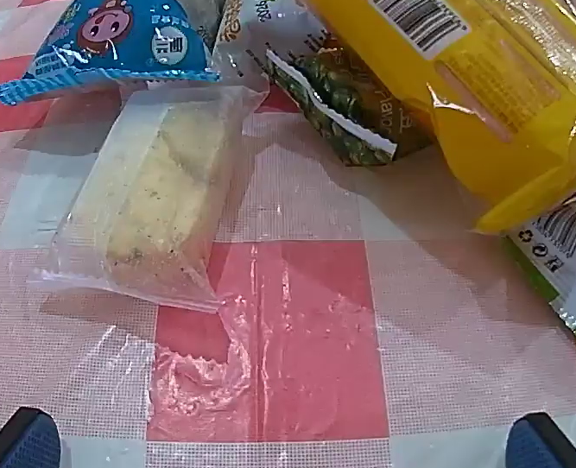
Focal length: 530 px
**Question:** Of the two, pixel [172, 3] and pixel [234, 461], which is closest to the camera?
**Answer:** Pixel [234, 461] is closer to the camera.

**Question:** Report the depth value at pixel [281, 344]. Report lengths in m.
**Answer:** Maybe 0.126 metres.

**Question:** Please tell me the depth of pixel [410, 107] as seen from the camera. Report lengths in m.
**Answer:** I'd estimate 0.134 metres.

